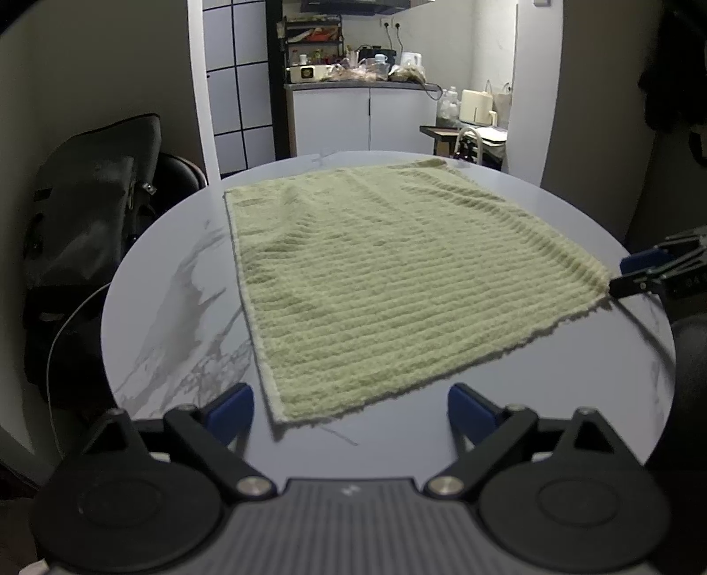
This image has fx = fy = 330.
- farther from viewpoint the round marble desk @ (176, 309) vs the spot at (164, 226): spot at (164, 226)
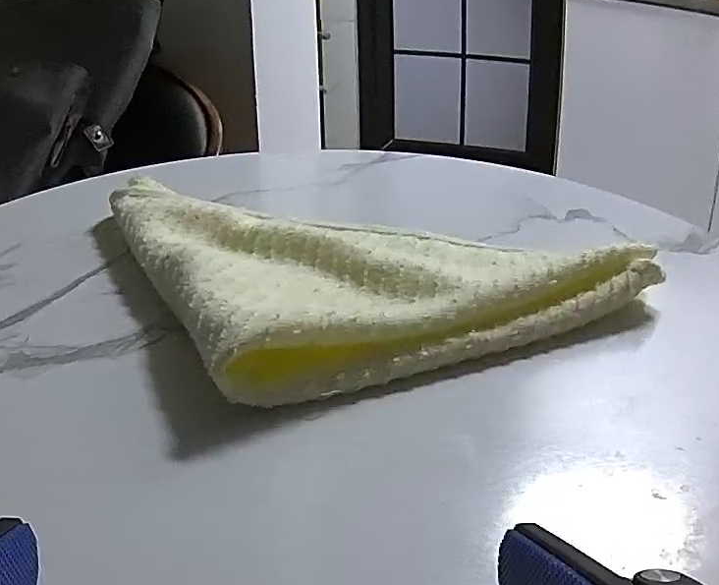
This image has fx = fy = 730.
- farther from viewpoint the spot at (45, 143) vs the spot at (383, 246): spot at (45, 143)
